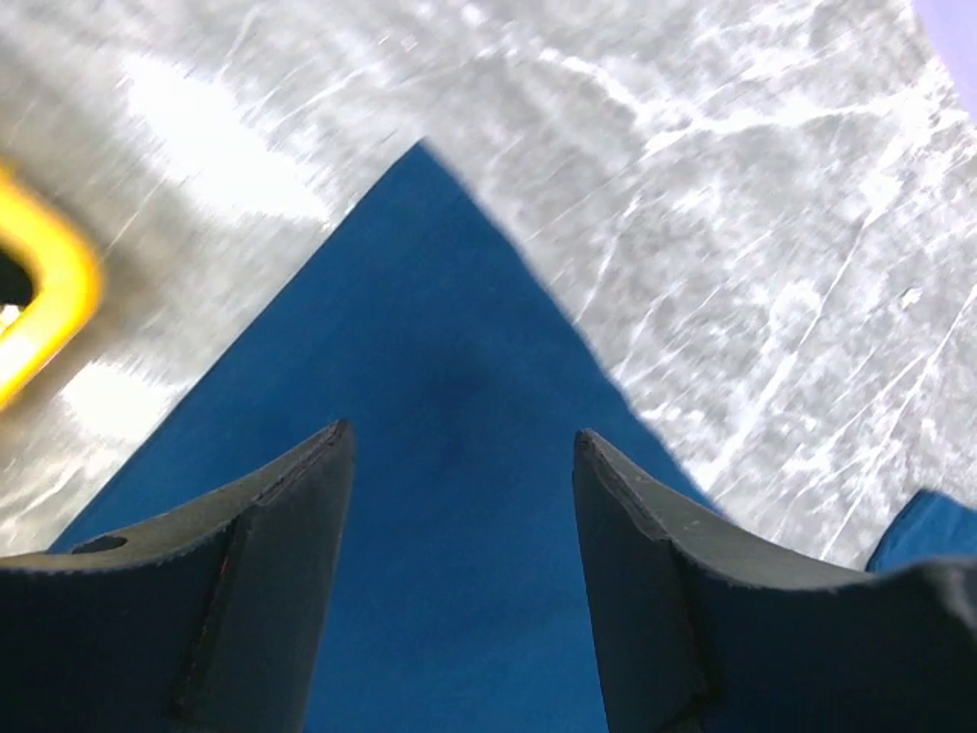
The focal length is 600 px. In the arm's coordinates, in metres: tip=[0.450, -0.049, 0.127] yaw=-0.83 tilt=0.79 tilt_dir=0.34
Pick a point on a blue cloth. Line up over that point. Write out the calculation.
Blue cloth: pixel (415, 332)
Where the gripper would land: (378, 370)
Gap right in the image: about 0.017 m
Gap up in the image: about 0.016 m
Image right, in the arm's axes = (cos(yaw), sin(yaw)) = (cos(-0.83), sin(-0.83)) = (0.675, -0.738)
Image up, in the arm's axes = (-sin(yaw), cos(yaw)) = (0.738, 0.675)
Move = gap right * image right + gap up * image up = 0.017 * (0.675, -0.738) + 0.016 * (0.738, 0.675) = (0.023, -0.002) m
New position = tip + move = (0.450, -0.049) + (0.023, -0.002) = (0.473, -0.051) m
Distance to move = sqrt(0.023^2 + (-0.002)^2) = 0.023 m
Lined up before the move (within 0.02 m)? 0.023 >= 0.02, so no
